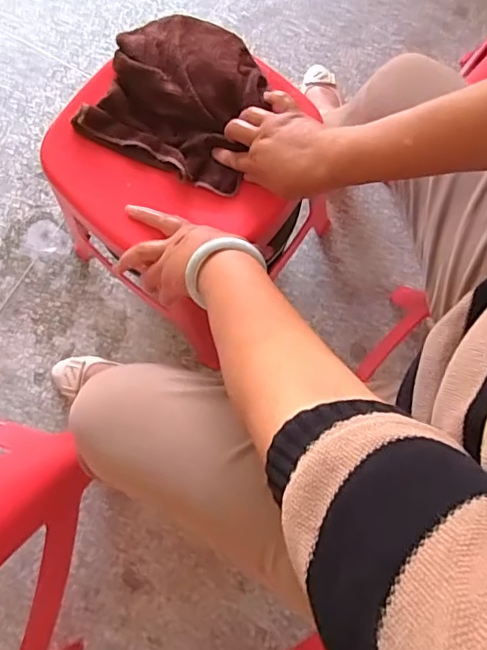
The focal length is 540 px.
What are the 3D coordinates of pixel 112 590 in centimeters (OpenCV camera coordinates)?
(-21.9, 41.2, 99.9)

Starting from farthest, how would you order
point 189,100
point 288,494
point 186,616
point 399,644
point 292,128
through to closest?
point 186,616 > point 189,100 > point 292,128 > point 288,494 > point 399,644

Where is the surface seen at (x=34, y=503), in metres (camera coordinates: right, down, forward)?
(-0.245, 0.194, 0.679)

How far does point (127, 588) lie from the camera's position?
39.42 inches

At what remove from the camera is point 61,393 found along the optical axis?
3.314ft

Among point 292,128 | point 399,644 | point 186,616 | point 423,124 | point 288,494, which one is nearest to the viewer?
point 399,644

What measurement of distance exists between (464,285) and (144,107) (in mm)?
396

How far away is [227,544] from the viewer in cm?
50.7

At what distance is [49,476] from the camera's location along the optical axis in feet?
2.338

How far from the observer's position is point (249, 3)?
3.617ft

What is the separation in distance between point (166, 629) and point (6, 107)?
3.334 feet

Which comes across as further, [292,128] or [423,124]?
[292,128]

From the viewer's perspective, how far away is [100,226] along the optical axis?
0.598 metres

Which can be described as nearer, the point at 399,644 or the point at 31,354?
the point at 399,644

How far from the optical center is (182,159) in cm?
58.9

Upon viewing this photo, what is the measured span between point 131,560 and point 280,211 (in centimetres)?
68.8

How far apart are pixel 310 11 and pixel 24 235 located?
0.795 m

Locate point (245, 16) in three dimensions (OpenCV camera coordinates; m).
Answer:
(0.006, -0.701, 1.100)

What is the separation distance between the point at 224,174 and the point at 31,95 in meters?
0.724

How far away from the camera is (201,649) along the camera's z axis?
3.273ft

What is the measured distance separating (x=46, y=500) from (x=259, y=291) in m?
0.439

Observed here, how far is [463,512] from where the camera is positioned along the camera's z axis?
0.737 feet

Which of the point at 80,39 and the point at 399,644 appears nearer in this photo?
the point at 399,644
